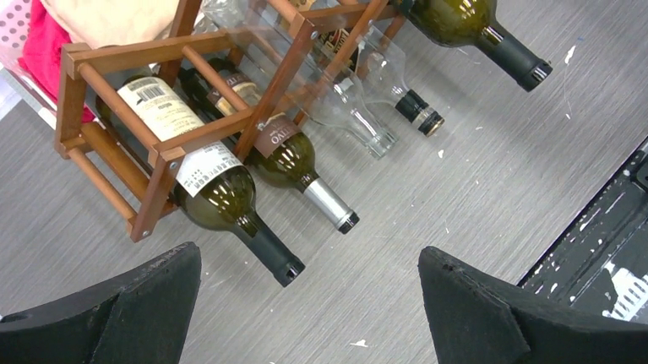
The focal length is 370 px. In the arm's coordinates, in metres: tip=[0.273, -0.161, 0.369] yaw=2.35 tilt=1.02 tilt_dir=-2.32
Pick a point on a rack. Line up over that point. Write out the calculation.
Rack: pixel (86, 63)
Spot straight below the gripper: (326, 255)
Gap right in the picture ≈ -0.190 m
Gap up in the picture ≈ 0.152 m
Picture right, in the arm's axes = (cos(yaw), sin(yaw)) = (cos(2.35), sin(2.35)) = (-0.703, 0.711)
Picture up, in the arm's axes = (-sin(yaw), cos(yaw)) = (-0.711, -0.703)
Move = gap right × picture right + gap up × picture up = -0.190 × (-0.703, 0.711) + 0.152 × (-0.711, -0.703) = (0.025, -0.242) m
Target = tip + move = (0.273, -0.161) + (0.025, -0.242) = (0.298, -0.403) m
Distance to move = √(0.025² + (-0.242)²) = 0.243 m
Lined up before the move (within 0.02 m)? 0.243 ≥ 0.02, so no
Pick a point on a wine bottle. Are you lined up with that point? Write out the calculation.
Wine bottle: pixel (213, 192)
Spot straight below the gripper: (326, 255)
Gap right in the picture ≈ -0.099 m
Gap up in the picture ≈ 0.056 m
Picture right, in the arm's axes = (cos(yaw), sin(yaw)) = (cos(2.35), sin(2.35)) = (-0.703, 0.711)
Picture up, in the arm's axes = (-sin(yaw), cos(yaw)) = (-0.711, -0.703)
Move = gap right × picture right + gap up × picture up = -0.099 × (-0.703, 0.711) + 0.056 × (-0.711, -0.703) = (0.030, -0.110) m
Target = tip + move = (0.273, -0.161) + (0.030, -0.110) = (0.303, -0.271) m
Distance to move = √(0.030² + (-0.110)²) = 0.114 m
Lined up (within 0.02 m)? 0.114 ≥ 0.02, so no
